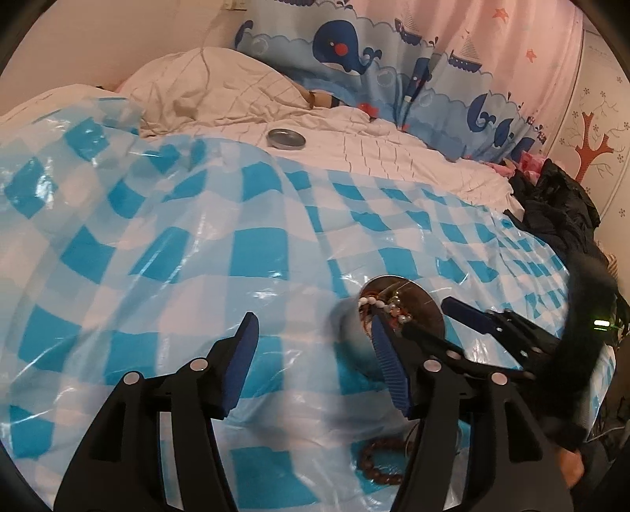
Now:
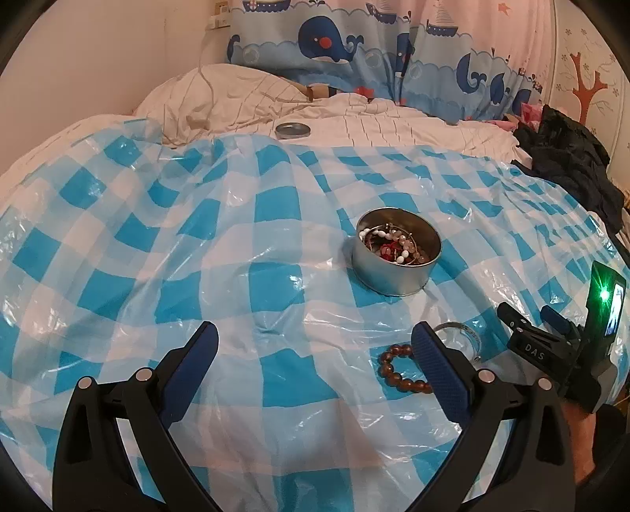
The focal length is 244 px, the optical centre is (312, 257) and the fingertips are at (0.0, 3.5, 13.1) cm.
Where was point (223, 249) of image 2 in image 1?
[187, 308]
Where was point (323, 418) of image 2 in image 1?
out of view
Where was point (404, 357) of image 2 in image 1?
[386, 451]
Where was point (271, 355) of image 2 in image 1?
[242, 450]
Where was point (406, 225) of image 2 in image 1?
[407, 296]
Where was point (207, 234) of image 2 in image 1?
[169, 275]
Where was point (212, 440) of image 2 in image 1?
out of view
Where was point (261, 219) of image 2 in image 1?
[238, 273]
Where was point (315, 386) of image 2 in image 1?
[292, 488]
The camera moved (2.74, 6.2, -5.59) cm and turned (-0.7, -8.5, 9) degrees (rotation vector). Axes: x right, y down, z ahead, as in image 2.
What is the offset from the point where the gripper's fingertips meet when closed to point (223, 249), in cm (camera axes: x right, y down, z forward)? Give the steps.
Same point in image 1: (187, 308)
Lens distortion: too large to triangulate
Depth by eye ≈ 24.7 cm
Right of the camera ≈ -9.5 cm
Down from the camera ≈ -0.8 cm
From the fingertips = (right, down, depth) - fingertips = (-9.5, -0.8, 24.7) - (0.0, 3.5, 13.1) = (-9.5, -4.3, 11.6) cm
Is that point where the fingertips would close? no
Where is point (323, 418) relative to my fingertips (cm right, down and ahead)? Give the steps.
Same point in image 1: out of view, so can't triangulate
Depth by eye ≈ 14.3 cm
Right of the camera ≈ 0.7 cm
Down from the camera ≈ 11.2 cm
From the fingertips = (right, down, depth) - fingertips = (0.7, 11.2, 14.3) - (0.0, 3.5, 13.1) = (0.7, 7.7, 1.2) cm
Is that point where the fingertips would close? no
